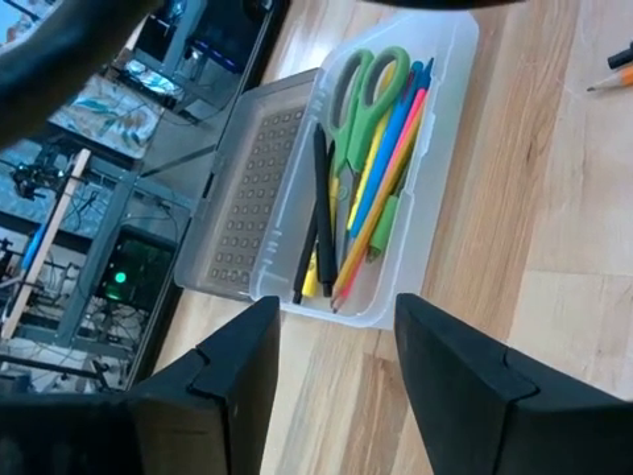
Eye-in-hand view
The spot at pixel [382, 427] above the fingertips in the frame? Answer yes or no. no
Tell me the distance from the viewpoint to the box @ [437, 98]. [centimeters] 23.5 cm
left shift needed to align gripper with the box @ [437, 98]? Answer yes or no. no
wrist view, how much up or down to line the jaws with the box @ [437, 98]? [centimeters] up: 5.0 cm
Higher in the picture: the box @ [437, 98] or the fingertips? the box @ [437, 98]
